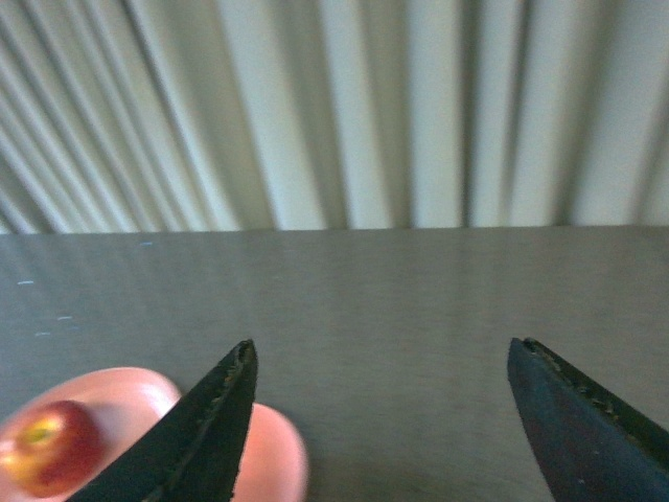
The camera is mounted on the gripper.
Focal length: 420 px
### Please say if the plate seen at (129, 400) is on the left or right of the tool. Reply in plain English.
In the photo, the plate seen at (129, 400) is found to the left of the gripper.

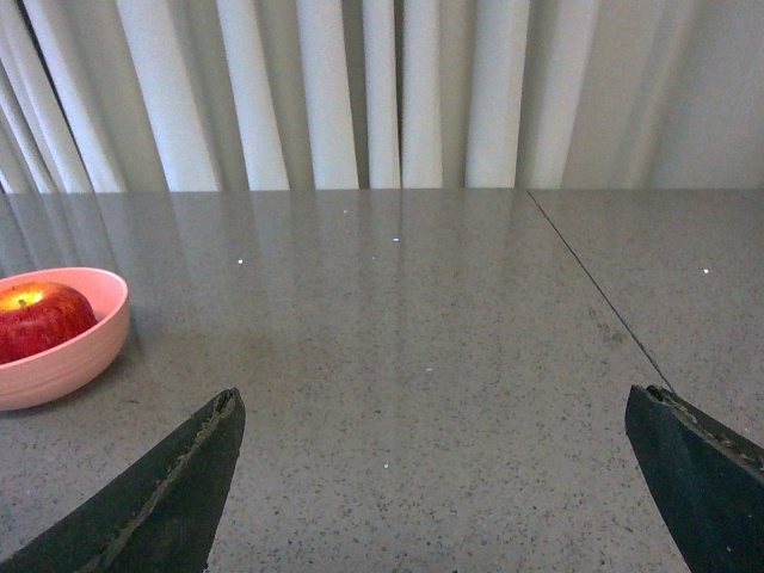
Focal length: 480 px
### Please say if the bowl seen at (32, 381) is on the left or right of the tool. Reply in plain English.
In the photo, the bowl seen at (32, 381) is found to the left of the gripper.

